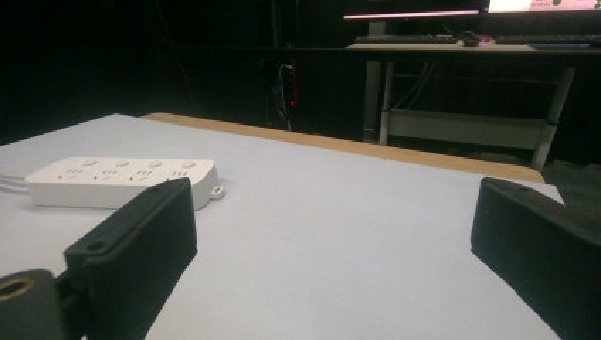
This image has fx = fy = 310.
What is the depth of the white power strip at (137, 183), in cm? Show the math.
Physical span ≈ 20.8 cm
Endpoints: (24, 183), (220, 183)
Apparent span = 220 - 24 = 196 px
Distance = focal length · physical span / apparent span = 310 · 20.8 / 196 = 32.9 cm
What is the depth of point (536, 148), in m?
1.525
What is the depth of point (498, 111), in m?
1.901
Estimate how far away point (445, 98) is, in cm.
202.3
